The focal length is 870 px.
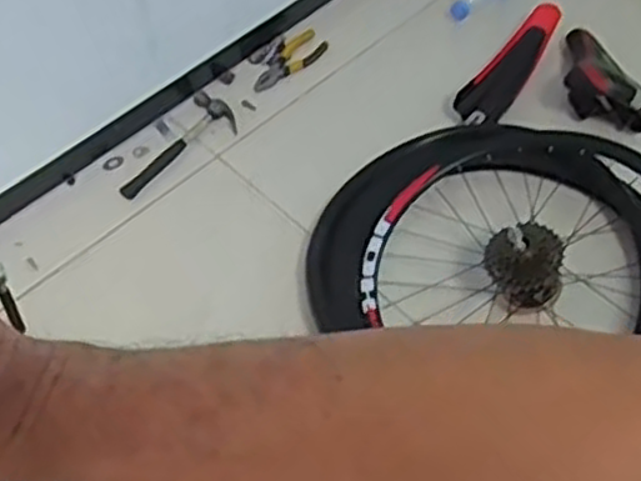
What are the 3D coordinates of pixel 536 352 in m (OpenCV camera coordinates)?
(0.076, 0.039, 0.302)

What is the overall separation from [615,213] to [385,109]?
40.4 cm

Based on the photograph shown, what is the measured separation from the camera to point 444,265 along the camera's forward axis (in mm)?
1218

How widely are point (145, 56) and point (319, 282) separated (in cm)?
41.5

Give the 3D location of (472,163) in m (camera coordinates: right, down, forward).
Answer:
(0.227, -0.115, 1.296)

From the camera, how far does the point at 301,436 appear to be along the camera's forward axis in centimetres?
28.8

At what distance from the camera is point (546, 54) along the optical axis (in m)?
1.426

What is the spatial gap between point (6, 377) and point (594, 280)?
91.7 centimetres

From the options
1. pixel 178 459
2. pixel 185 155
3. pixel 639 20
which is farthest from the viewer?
pixel 639 20

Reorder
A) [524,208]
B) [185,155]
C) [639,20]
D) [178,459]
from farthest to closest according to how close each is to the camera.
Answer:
[639,20]
[185,155]
[524,208]
[178,459]

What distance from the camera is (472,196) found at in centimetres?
125.7

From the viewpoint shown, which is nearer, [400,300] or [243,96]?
[400,300]

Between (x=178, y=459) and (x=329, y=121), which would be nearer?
(x=178, y=459)

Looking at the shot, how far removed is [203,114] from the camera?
1382 millimetres

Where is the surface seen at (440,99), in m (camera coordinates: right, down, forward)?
(0.198, -0.232, 1.439)

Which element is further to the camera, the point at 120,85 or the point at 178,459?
the point at 120,85

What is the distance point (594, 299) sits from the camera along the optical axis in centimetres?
108.7

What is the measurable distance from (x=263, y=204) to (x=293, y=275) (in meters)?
0.140

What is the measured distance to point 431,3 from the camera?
1.441 metres

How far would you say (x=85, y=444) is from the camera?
28.9 centimetres

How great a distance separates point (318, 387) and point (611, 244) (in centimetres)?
104.0

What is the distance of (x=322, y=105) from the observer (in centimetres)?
141.7

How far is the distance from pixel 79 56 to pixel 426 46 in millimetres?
561
